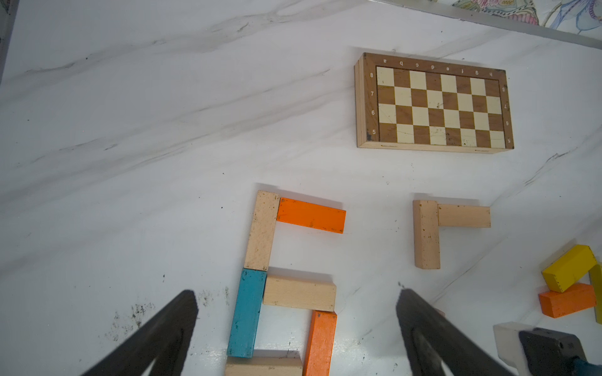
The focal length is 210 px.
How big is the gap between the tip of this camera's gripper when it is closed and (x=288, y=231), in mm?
184

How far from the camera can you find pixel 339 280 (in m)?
0.282

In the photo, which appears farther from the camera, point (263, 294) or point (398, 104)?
point (398, 104)

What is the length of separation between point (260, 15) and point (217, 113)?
154 mm

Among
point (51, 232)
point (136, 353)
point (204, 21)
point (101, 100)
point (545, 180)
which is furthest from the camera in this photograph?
point (545, 180)

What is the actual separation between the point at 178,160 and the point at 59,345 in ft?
0.722

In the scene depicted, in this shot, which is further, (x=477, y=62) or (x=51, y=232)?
(x=477, y=62)

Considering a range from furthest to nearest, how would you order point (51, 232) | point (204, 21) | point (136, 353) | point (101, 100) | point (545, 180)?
point (545, 180) > point (204, 21) > point (101, 100) > point (51, 232) > point (136, 353)

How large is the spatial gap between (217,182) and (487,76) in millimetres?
429

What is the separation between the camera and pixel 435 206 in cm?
30.1

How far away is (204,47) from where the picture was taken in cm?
28.9

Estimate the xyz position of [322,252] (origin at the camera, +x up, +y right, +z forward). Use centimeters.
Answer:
(-8.7, 3.3, 28.3)

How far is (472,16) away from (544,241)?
38.8cm

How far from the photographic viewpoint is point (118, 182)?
9.95 inches

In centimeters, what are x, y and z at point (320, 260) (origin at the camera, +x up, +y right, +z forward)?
(-9.7, 3.0, 28.2)

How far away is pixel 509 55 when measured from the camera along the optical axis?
37.9 cm

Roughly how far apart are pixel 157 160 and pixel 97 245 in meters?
0.111

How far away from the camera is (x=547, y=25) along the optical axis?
1.391 ft

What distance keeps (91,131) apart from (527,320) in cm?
65.4

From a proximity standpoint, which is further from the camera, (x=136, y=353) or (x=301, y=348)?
(x=301, y=348)

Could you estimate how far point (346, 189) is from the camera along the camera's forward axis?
299mm

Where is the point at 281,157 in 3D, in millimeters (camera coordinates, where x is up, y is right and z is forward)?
(33, -23, 289)

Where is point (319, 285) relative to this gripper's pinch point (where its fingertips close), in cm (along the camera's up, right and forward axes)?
(-7.0, 2.7, 16.8)

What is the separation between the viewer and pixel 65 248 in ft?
0.775

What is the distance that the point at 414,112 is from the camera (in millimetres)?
297

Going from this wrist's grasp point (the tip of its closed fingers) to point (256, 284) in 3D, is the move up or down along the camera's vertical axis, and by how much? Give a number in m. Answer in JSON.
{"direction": "down", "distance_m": 0.062}

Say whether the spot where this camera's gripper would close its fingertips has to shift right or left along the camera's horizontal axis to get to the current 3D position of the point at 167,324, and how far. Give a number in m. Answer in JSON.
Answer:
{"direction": "left", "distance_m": 0.047}
